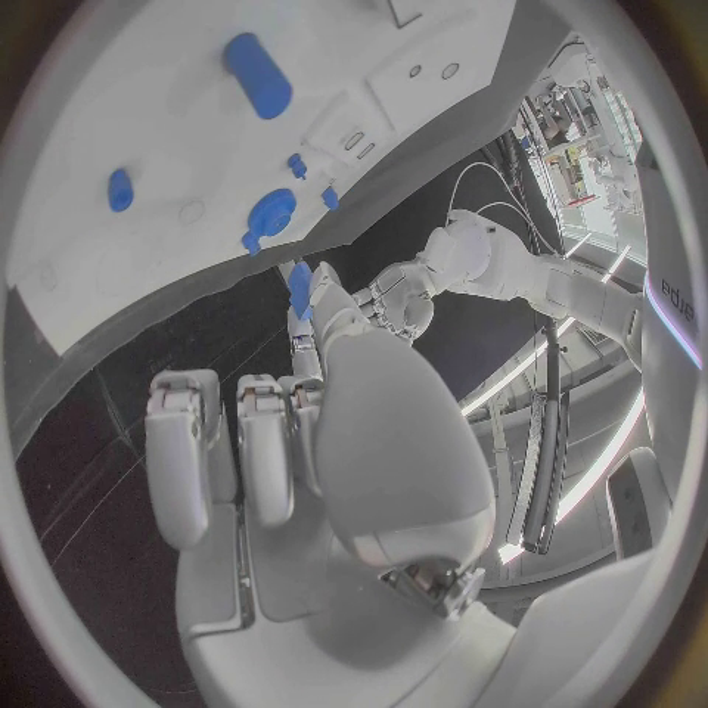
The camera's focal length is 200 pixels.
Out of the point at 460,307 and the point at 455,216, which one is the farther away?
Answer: the point at 460,307
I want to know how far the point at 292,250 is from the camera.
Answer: 417 mm
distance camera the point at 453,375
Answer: 1152 mm
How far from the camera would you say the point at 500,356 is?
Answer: 1100 mm
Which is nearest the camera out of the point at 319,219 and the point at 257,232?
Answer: the point at 257,232
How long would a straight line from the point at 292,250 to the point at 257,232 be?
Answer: 223 mm
